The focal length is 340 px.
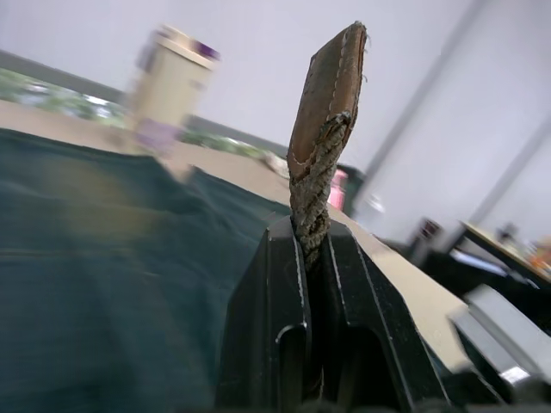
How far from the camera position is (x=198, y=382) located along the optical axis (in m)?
0.213

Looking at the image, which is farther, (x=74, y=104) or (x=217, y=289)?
(x=74, y=104)

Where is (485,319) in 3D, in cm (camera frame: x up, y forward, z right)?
(-6.1, 18.0, 11.2)

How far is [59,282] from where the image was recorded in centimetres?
23.0

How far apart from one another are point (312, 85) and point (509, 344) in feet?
0.567

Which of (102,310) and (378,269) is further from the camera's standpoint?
(102,310)

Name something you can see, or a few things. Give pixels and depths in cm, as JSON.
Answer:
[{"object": "purple lid", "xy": [205, 52], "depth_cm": 45.7}]

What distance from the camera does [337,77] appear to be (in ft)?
0.244

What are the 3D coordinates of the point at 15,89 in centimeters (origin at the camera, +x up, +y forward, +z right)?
(21.2, 60.6, -47.3)

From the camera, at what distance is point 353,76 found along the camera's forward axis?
73 mm

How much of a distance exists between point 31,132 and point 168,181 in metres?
0.167

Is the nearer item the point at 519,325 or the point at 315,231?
the point at 315,231

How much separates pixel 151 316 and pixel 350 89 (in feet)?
0.742

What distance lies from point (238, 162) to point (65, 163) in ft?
1.271

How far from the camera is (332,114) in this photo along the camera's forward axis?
0.230ft

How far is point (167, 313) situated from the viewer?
0.825 feet

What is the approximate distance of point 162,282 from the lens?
27.8 centimetres

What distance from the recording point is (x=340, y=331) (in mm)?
59
